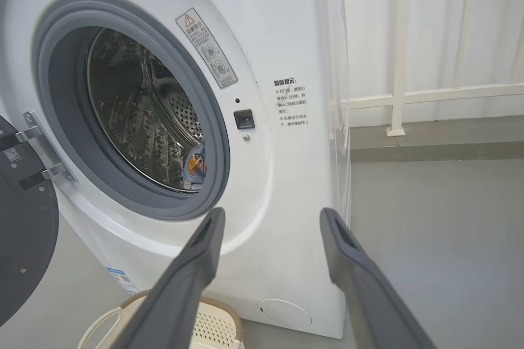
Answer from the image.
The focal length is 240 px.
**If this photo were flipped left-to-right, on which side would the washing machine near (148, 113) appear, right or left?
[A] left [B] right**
B

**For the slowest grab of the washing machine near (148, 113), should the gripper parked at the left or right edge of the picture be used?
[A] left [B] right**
B

